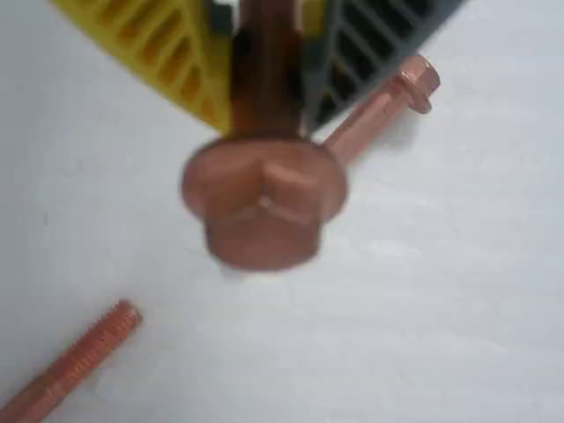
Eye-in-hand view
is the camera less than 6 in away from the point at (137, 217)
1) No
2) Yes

1

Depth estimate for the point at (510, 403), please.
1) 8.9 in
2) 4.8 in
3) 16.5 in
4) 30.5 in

1

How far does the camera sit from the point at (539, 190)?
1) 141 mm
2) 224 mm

2

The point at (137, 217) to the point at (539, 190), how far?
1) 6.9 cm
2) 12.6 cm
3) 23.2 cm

3

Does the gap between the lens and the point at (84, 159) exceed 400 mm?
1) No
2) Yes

1

